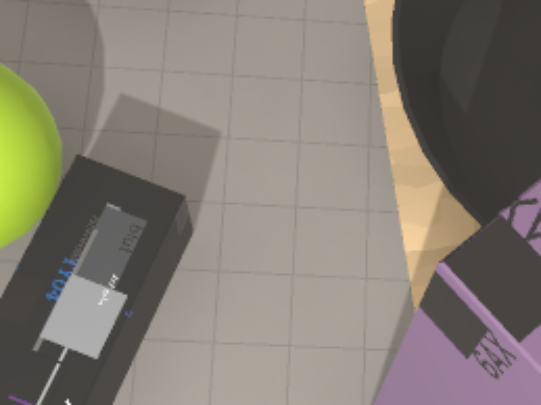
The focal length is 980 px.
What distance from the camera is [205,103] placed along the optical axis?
46.2cm

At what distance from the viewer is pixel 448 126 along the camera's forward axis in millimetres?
451

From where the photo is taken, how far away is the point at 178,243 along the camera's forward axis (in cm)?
41.6

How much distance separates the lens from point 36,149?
1.284ft

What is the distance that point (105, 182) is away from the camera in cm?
40.1

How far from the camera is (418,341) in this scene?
261 millimetres

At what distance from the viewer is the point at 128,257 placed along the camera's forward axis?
38.8 cm

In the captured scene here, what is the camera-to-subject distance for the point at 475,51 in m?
0.467
